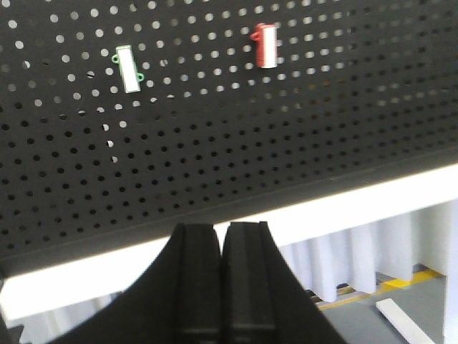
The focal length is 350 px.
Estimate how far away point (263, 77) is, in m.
0.348
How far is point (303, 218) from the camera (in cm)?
37.6
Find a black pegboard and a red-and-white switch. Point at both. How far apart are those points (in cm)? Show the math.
Black pegboard: pixel (222, 139), depth ≈ 35.6 cm
Red-and-white switch: pixel (265, 35), depth ≈ 32.1 cm
Offset in the image plane ≈ 10.0 cm
Depth offset = 35.6 - 32.1 = 3.5 cm
Distance = √(offset in the image plane² + depth offset²) = √(10.0² + 3.5²) = 10.6 cm
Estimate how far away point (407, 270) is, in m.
1.391
